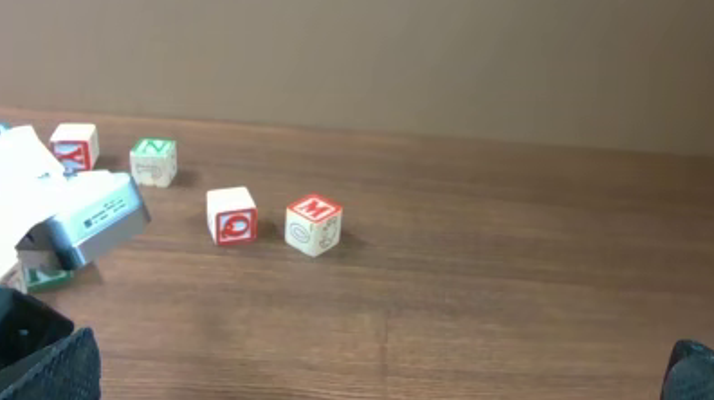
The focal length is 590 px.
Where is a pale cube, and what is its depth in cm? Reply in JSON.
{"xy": [312, 211], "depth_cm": 42.5}
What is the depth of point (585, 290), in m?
0.426
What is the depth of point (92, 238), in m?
0.224
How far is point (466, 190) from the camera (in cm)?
54.7
